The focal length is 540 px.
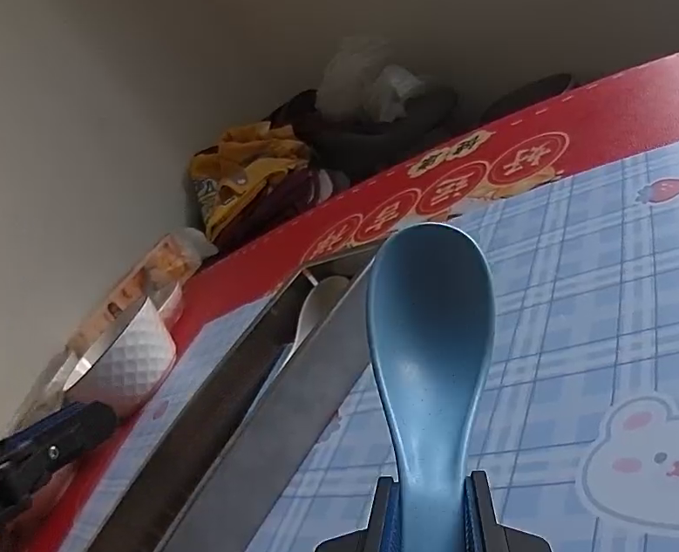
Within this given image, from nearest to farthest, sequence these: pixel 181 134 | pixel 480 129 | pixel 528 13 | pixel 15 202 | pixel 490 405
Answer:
1. pixel 490 405
2. pixel 480 129
3. pixel 15 202
4. pixel 528 13
5. pixel 181 134

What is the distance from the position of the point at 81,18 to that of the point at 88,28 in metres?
0.035

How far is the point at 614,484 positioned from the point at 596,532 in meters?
0.017

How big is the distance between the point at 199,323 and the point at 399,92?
2.216 ft

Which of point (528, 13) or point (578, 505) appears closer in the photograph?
point (578, 505)

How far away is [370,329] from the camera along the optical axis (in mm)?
153

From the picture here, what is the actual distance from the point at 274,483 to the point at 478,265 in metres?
0.163

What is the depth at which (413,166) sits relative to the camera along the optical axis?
1.890 ft

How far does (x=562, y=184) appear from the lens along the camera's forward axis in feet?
1.069

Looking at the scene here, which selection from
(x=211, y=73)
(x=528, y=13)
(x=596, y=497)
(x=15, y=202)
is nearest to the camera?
(x=596, y=497)

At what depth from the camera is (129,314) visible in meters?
0.633

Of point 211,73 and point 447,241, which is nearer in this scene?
point 447,241

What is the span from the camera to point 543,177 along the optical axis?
353 mm

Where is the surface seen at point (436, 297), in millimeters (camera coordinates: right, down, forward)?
(27, 6, 150)

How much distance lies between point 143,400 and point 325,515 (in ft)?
1.262

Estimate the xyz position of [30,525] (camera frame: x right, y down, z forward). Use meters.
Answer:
(-0.384, 0.270, 0.517)

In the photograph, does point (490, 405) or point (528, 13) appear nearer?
point (490, 405)

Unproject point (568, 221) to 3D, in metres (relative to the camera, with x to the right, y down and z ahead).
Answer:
(0.127, -0.034, 0.284)

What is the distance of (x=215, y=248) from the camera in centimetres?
98.2

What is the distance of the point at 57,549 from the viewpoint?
16.31 inches

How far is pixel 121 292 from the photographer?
33.67 inches

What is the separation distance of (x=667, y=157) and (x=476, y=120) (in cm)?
103.0

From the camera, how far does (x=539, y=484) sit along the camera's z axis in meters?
0.161
